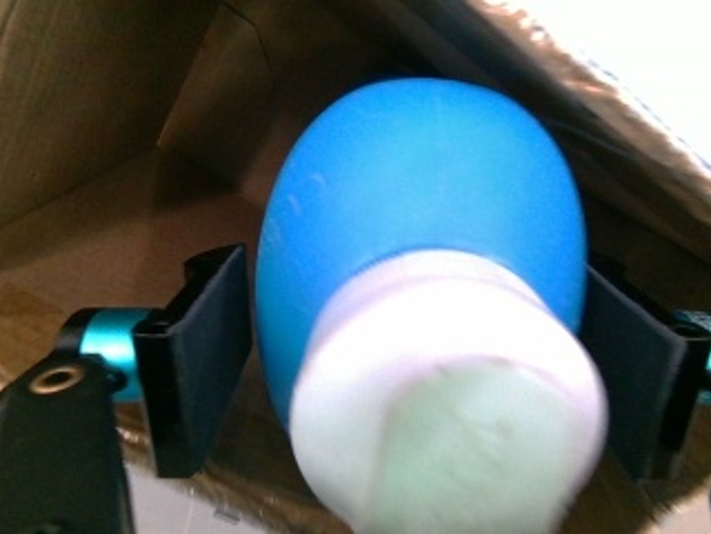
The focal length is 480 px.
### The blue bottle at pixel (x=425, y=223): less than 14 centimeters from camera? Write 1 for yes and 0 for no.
1

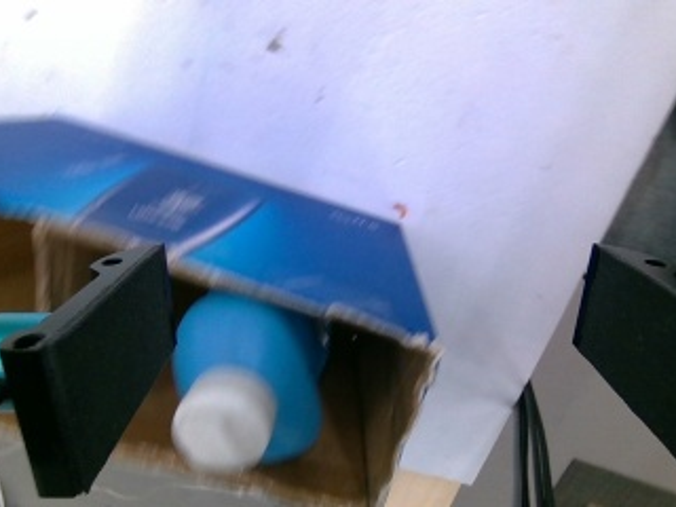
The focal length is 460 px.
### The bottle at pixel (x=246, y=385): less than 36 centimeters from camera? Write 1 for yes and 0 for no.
1

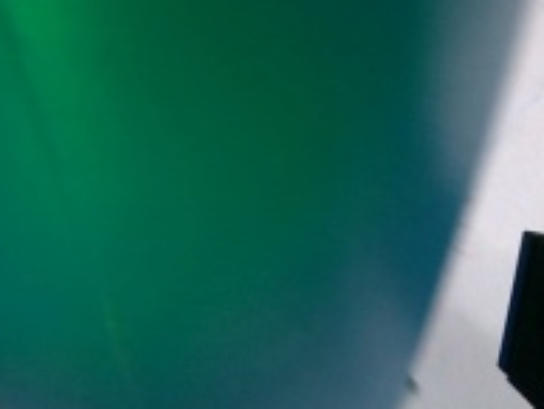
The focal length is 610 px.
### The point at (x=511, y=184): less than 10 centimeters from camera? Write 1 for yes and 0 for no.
0

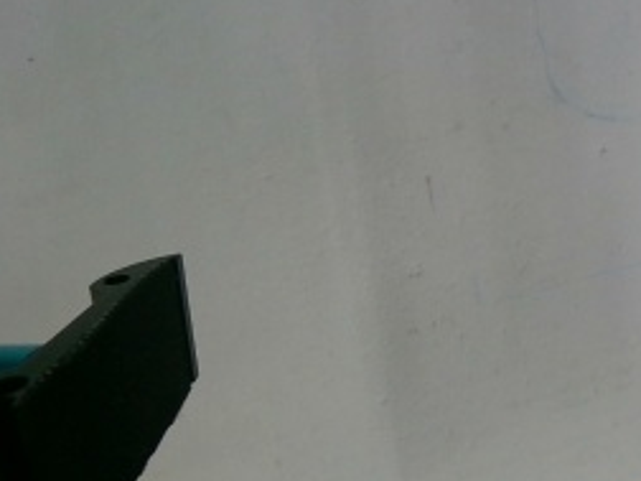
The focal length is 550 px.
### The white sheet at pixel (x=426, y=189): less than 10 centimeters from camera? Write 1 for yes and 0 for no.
0

